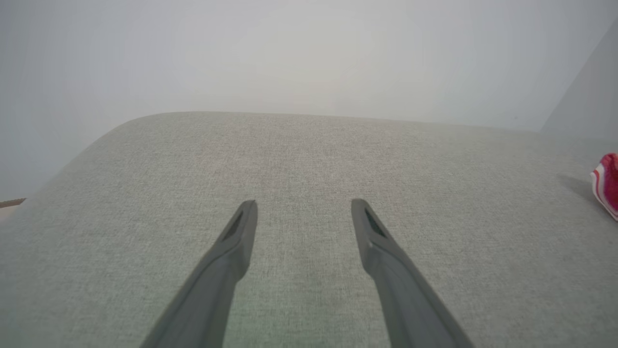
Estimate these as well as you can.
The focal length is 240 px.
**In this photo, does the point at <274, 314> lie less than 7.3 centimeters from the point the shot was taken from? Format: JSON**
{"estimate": false}

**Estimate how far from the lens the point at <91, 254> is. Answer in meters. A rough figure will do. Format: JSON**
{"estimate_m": 0.17}

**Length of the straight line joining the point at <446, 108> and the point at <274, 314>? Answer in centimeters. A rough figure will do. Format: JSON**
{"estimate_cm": 64}

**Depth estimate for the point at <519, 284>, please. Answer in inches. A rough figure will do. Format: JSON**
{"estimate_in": 7}

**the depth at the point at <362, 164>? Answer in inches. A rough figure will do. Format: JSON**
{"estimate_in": 10}

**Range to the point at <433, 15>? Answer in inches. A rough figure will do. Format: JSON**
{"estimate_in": 19}

